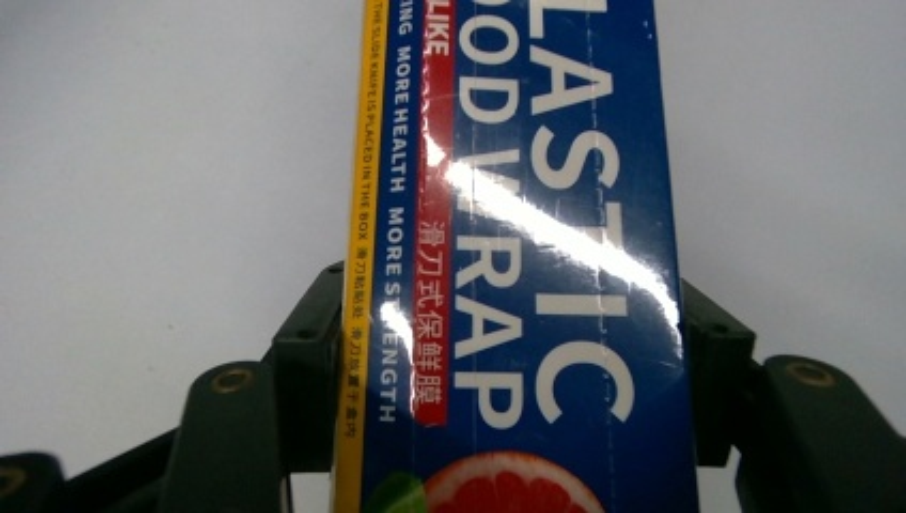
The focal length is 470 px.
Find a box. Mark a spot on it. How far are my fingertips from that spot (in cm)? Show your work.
Where the fingertips would meet: at (488, 283), depth: about 11.2 cm
Box: at (513, 411), depth: about 5.7 cm
Forward = object depth - fingertip depth = 5.7 - 11.2 = -5.5 cm
Right of the fingertips: about -0.1 cm
Down from the fingertips: about 1.3 cm
Straight-line distance = sqrt(forward^2 + right^2 + down^2) = sqrt((-5.5)^2 + (-0.1)^2 + 1.3^2) = 5.7 cm
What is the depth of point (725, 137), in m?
0.160
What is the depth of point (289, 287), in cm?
15.0
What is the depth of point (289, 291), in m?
0.150
